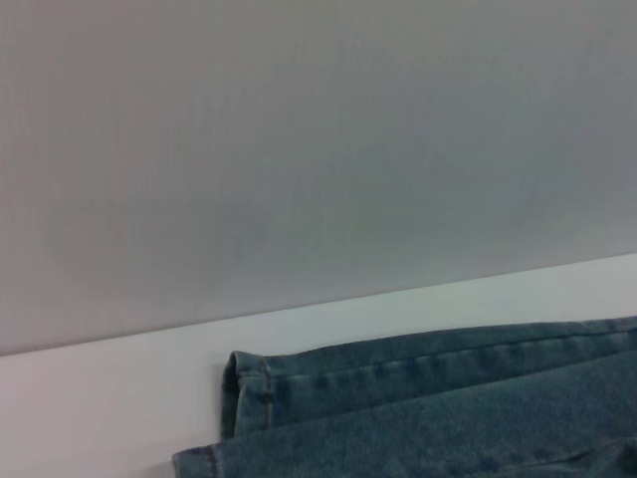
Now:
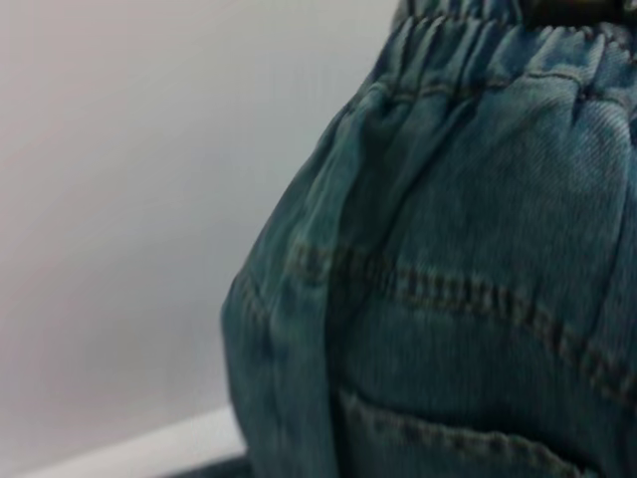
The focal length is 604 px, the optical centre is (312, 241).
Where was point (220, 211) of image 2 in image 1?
[585, 97]
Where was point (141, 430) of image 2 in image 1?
[425, 290]
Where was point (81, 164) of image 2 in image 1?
[487, 35]
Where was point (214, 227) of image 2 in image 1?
[571, 113]
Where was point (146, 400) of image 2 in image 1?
[438, 266]
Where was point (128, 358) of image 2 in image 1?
[440, 228]
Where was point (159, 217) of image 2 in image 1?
[529, 98]
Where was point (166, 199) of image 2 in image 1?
[544, 79]
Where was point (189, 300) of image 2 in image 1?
[513, 182]
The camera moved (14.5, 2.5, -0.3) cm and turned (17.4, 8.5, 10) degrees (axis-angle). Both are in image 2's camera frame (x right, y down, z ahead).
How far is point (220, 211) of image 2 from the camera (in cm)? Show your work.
Same point in image 1: (585, 97)
Lens distortion: small
Corrected for the turn = (585, 97) rotated by (-17.4, -8.5, -10) degrees = (465, 251)
Disparity in x = 465 - 220 = 245 px
Pixels from centre = 465 - 312 = 153 px
Depth = (focal length * move right - pixels from centre * move ahead) / disparity = (604 * 14.5 - 153 * (-0.3)) / 245 = (8758 - (-45.9)) / 245 = 8803.9 / 245 = 35.9 cm
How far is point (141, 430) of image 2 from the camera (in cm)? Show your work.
Same point in image 1: (425, 290)
Lens distortion: small
Corrected for the turn = (425, 290) rotated by (-17.4, -8.5, -10) degrees = (362, 468)
Disparity in x = 362 - 141 = 221 px
Pixels from centre = 362 - 312 = 50 px
Depth = (focal length * move right - pixels from centre * move ahead) / disparity = (604 * 14.5 - 50 * (-0.3)) / 221 = (8758 - (-15)) / 221 = 8773 / 221 = 39.7 cm
